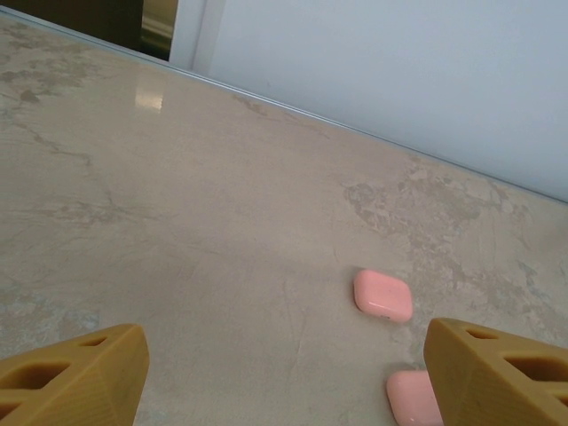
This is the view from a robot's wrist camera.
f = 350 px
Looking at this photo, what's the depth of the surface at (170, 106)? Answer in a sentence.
Relative to the camera, the surface at (170, 106) sits at a depth of 422 mm.

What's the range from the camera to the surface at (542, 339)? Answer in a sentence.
The depth of the surface at (542, 339) is 398 mm.

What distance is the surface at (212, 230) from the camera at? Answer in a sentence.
The surface at (212, 230) appears at a camera distance of 327 mm.

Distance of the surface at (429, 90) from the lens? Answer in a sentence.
The scene depth at the surface at (429, 90) is 597 mm.

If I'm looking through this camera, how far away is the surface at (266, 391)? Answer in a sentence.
The distance from the camera to the surface at (266, 391) is 252 mm.

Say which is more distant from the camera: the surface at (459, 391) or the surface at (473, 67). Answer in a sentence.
Comparing the surface at (473, 67) and the surface at (459, 391), the more distant object is the surface at (473, 67).

